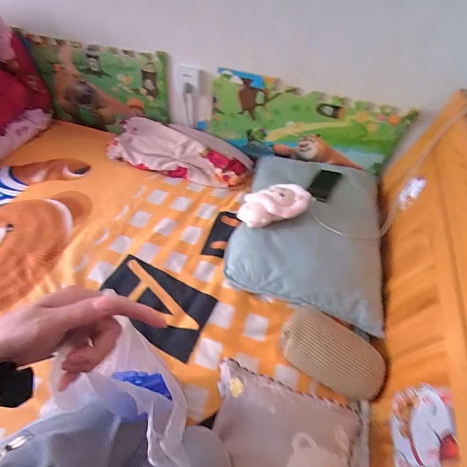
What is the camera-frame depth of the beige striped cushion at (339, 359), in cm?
70.4
